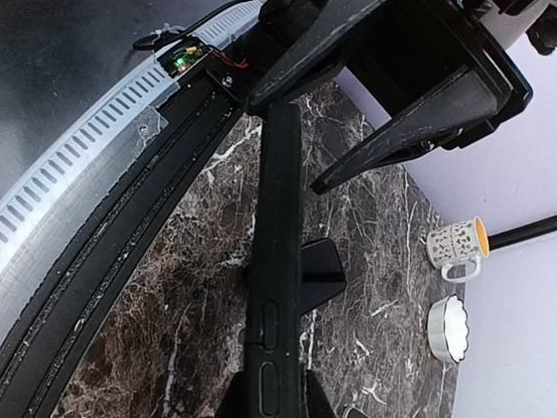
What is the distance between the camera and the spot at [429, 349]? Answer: ~0.571 m
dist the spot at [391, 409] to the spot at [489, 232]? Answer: ~0.623 m
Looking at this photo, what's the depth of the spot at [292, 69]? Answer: ~0.111 m
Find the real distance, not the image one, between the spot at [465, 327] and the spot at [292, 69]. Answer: ~0.707 m
